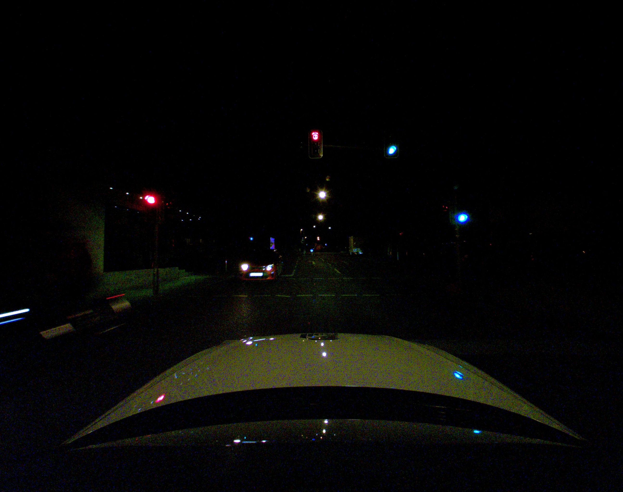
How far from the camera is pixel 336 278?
37.5 feet

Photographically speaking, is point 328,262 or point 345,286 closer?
point 345,286

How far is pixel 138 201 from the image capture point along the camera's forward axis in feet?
26.8

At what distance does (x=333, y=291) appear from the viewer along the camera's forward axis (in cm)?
802

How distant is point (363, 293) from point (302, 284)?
2.95 m

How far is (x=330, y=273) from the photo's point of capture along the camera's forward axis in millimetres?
13655

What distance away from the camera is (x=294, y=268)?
53.6 ft

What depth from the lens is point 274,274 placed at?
34.3 feet

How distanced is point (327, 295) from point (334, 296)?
0.22 meters

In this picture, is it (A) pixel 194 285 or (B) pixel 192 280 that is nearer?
(A) pixel 194 285

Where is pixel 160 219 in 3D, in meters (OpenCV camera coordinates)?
(-5.22, -0.83, 7.84)

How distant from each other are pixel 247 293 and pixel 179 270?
590 centimetres

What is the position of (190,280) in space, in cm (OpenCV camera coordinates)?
(-565, 159, 1054)

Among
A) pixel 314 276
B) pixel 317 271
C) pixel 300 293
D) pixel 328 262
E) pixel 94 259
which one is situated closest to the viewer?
pixel 94 259

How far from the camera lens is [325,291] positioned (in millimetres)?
7994

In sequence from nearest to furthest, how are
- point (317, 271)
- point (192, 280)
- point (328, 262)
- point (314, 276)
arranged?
point (192, 280)
point (314, 276)
point (317, 271)
point (328, 262)

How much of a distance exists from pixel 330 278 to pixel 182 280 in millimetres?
6715

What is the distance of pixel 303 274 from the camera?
517 inches

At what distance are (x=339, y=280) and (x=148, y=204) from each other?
8.13 meters

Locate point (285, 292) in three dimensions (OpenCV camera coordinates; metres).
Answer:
(-1.04, 1.62, 8.00)

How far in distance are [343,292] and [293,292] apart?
170 centimetres

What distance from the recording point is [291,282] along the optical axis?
10312mm

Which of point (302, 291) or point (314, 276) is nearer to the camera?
point (302, 291)
